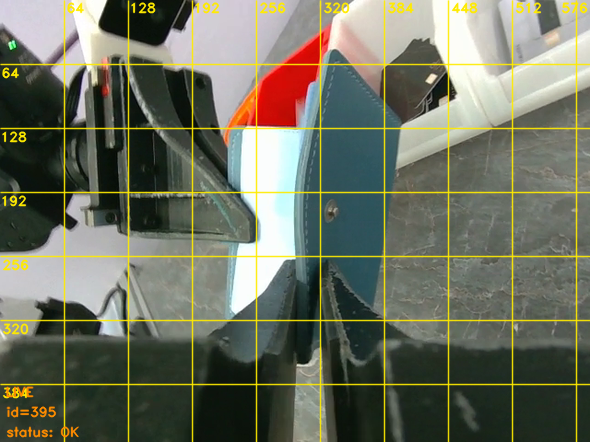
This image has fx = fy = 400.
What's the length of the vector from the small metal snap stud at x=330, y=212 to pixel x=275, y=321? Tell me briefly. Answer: Just about 5.8 cm.
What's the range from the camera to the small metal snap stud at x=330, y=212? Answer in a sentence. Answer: The small metal snap stud at x=330, y=212 sits about 13.8 cm away.
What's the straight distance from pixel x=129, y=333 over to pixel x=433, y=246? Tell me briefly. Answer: Around 50.6 cm.
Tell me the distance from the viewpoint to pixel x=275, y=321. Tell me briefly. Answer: 8.8 cm or so.
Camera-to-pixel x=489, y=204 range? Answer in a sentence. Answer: It's about 26.4 cm away.
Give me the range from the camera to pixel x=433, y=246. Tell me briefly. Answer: 28.2 cm or so.
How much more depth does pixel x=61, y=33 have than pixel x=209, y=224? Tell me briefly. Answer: About 45.3 cm.
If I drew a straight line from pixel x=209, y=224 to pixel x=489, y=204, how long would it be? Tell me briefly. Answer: About 18.4 cm, straight-line.
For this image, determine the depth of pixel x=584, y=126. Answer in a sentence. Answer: The camera is 23.7 cm from pixel x=584, y=126.
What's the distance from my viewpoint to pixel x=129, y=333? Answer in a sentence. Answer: That's 61.4 cm.
